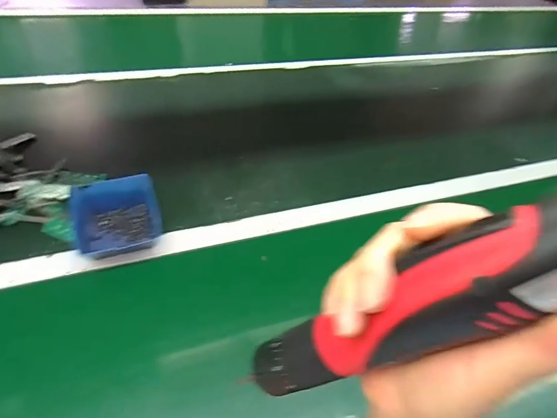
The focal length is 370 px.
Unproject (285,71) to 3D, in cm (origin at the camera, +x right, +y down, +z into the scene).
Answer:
(2.0, -37.3, 101.6)

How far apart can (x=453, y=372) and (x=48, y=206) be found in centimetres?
59.5

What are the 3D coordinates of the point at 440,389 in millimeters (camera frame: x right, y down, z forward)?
(69, 77, 160)

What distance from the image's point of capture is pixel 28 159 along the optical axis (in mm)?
646

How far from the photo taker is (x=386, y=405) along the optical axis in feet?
0.622

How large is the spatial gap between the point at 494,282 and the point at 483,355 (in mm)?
33

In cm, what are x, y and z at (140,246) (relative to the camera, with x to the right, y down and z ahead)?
(-19.4, 5.3, 52.4)

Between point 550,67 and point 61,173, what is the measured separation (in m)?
1.794

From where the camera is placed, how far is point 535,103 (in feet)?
5.258

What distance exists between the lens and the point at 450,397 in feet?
0.516

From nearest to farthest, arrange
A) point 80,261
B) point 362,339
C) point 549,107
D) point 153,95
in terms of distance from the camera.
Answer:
point 362,339
point 80,261
point 153,95
point 549,107

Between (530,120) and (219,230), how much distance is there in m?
1.660

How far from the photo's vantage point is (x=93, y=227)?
0.527 metres

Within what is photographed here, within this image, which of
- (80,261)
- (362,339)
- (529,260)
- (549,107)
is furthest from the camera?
(549,107)

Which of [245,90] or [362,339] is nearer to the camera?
[362,339]

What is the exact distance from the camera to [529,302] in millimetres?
127

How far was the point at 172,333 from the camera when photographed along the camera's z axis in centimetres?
97.0

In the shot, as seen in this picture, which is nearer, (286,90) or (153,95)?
(153,95)

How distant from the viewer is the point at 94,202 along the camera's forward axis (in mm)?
525

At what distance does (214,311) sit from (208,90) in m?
0.582

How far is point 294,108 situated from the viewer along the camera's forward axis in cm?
74.6

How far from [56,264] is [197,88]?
2.042ft

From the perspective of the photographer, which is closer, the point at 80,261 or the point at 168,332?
the point at 80,261
